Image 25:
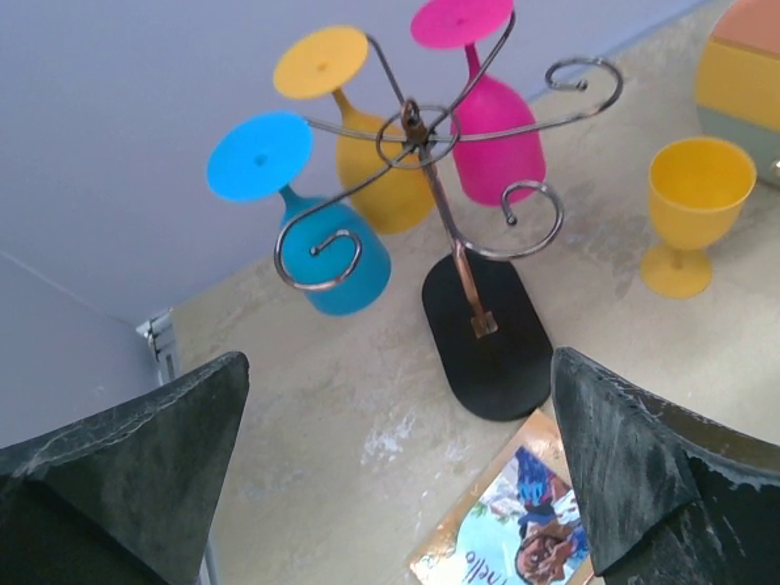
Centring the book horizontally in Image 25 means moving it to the left.
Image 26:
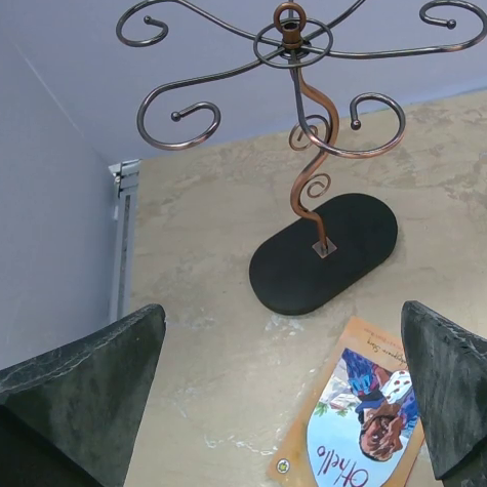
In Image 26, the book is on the right.
